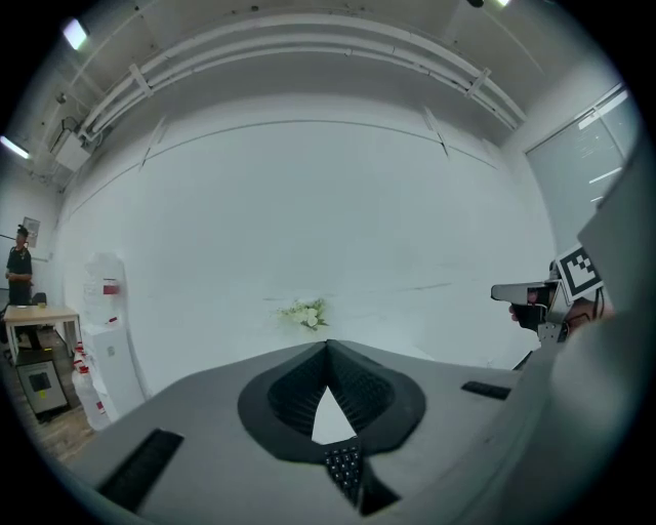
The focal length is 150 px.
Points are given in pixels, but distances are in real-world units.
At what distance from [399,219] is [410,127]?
0.893m

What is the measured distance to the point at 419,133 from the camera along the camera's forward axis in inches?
35.92

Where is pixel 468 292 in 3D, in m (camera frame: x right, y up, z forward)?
(0.896, -0.198, 0.778)

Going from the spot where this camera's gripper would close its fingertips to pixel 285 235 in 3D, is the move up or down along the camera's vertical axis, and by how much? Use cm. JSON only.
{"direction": "up", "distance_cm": 17.9}

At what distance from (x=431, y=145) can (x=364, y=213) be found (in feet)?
3.027

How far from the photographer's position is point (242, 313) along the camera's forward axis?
2.115ft

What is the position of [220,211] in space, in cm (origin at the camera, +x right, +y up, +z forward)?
(-56.3, 26.2, 69.3)

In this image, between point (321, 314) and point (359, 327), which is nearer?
point (321, 314)

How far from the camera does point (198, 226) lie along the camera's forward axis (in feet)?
2.202

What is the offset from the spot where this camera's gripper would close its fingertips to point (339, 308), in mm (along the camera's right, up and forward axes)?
(43, -160, 582)

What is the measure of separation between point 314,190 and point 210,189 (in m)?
0.595

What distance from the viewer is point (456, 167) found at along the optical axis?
2.975 feet

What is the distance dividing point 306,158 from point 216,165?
21.83 inches

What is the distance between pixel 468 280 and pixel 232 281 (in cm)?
136.1

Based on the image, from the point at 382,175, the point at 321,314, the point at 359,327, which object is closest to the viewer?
the point at 321,314

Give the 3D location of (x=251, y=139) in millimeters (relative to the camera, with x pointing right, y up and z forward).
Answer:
(-485, 769, 765)

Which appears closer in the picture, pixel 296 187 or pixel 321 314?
pixel 321 314

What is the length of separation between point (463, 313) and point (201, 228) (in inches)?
62.88

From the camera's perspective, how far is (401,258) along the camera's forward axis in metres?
0.752

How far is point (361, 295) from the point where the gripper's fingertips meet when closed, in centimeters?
62.5

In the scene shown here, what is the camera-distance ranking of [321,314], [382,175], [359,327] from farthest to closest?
[382,175] → [359,327] → [321,314]

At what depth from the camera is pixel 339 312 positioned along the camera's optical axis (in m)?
0.689

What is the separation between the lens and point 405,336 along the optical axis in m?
0.703

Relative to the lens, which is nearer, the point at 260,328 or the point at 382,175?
the point at 260,328

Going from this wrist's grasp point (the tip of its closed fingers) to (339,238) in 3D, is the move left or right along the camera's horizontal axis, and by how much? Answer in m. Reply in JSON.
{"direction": "right", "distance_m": 0.045}

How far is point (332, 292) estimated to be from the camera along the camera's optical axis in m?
0.698

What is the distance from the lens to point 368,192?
782mm
